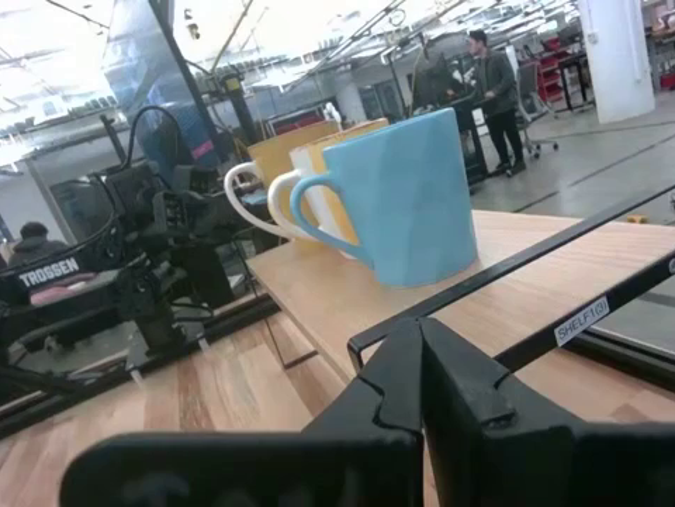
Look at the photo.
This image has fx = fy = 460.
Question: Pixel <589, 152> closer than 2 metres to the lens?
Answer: no

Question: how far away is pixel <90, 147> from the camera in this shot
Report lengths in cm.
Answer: About 446.9 centimetres from the camera.

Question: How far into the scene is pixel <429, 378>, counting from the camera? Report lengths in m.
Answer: It's 0.085 metres away.

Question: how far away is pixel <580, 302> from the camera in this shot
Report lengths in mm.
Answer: Looks like 204 millimetres.

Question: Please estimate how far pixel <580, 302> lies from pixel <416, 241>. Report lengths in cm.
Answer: That's roughly 9.1 centimetres.

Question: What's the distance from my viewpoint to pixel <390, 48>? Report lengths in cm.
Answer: The camera is 505.0 centimetres from pixel <390, 48>.

